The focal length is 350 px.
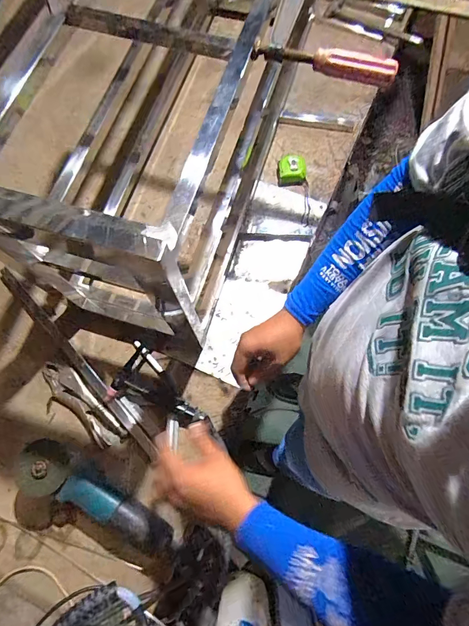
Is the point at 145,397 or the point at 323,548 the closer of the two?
the point at 323,548

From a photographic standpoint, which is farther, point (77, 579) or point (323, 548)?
point (77, 579)

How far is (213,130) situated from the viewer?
0.431 m

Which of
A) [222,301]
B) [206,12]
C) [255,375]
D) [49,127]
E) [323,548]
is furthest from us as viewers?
[206,12]

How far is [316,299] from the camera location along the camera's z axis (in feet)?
1.693

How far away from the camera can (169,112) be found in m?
0.911

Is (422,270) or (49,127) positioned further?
(49,127)

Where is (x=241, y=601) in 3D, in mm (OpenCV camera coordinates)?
(20, 863, 1057)

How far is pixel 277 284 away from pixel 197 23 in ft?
2.850

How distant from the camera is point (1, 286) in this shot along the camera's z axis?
0.783 meters

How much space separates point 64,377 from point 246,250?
461 millimetres

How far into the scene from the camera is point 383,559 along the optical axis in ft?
3.765

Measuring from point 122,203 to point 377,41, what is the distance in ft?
2.913

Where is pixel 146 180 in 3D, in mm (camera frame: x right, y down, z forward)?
(-213, -322, 854)

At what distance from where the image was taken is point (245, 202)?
817 mm

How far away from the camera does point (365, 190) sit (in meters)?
1.742

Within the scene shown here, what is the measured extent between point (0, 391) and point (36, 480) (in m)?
0.228

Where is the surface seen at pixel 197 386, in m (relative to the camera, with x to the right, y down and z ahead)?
(-0.073, 0.147, 0.701)

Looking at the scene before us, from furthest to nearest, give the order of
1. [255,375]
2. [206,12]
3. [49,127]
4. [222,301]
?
[206,12], [49,127], [222,301], [255,375]

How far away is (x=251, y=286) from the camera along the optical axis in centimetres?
77.4

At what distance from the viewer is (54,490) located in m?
0.571

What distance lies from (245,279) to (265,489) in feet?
3.028

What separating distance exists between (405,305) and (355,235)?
0.197 metres
